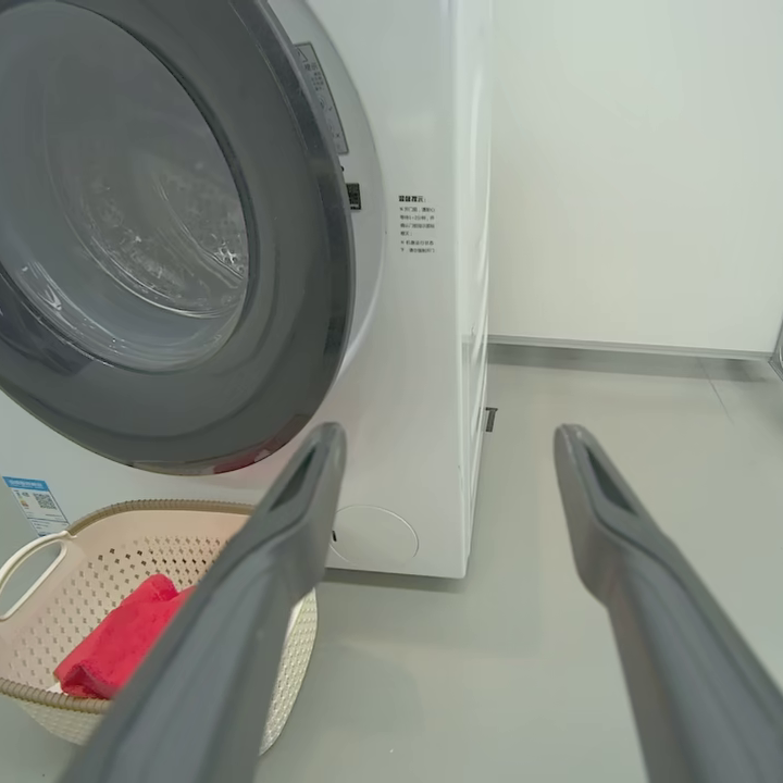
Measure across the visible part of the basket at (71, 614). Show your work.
True span: about 22.2 cm
Edges: (12, 697), (154, 501)
Span in pixels = sqrt((154 - 12)^2 + (697 - 501)^2) = 242 px
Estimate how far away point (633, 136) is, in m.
0.852
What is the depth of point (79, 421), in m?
0.517
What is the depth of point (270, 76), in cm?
31.2
